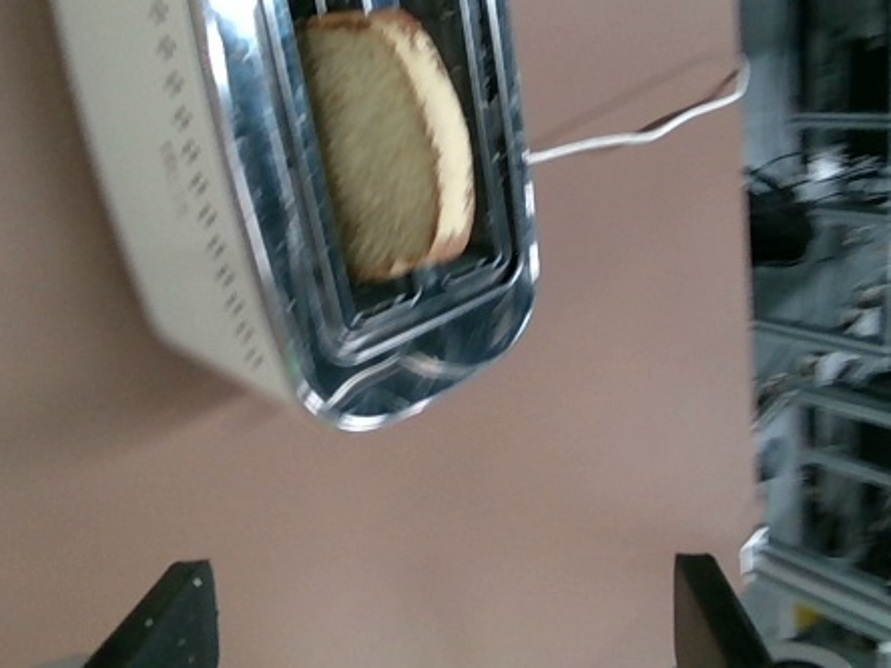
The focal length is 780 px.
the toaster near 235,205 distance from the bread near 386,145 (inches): 2.4
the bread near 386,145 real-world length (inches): 3.9
